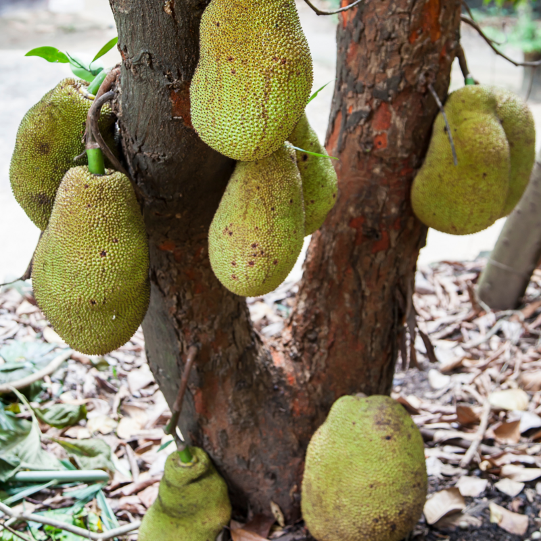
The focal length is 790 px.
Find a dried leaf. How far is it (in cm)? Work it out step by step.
Position in the image: (443, 504)
Opposite edges: (425, 514), (461, 494)
Size in the image = sqrt((461 - 425)^2 + (514 - 494)^2) = 41 px
True size ≈ 9.6 cm
Distance = focal length * true size / size in the image = 790 * 9.6 / 41 = 185.0 cm
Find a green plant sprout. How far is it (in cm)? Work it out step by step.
Position in the image: (74, 61)
Opposite edges: (24, 55), (103, 65)
Size in the image = sqrt((103 - 24)^2 + (65 - 55)^2) = 80 px
True size ≈ 13.5 cm
Distance = focal length * true size / size in the image = 790 * 13.5 / 80 = 133.3 cm
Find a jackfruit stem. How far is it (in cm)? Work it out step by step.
Position in the image: (178, 406)
Opposite edges: (181, 459), (191, 345)
Size in the image = sqrt((191 - 181)^2 + (459 - 345)^2) = 114 px
True size ≈ 22.9 cm
Distance = focal length * true size / size in the image = 790 * 22.9 / 114 = 158.7 cm
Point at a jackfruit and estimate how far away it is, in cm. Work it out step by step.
Position in the image: (94, 262)
Opposite edges: (87, 167), (92, 354)
Size in the image = sqrt((92 - 87)^2 + (354 - 167)^2) = 187 px
True size ≈ 29.8 cm
Distance = focal length * true size / size in the image = 790 * 29.8 / 187 = 125.9 cm
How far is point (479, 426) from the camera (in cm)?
215.2
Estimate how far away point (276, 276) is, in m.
1.303
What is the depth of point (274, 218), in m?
1.286
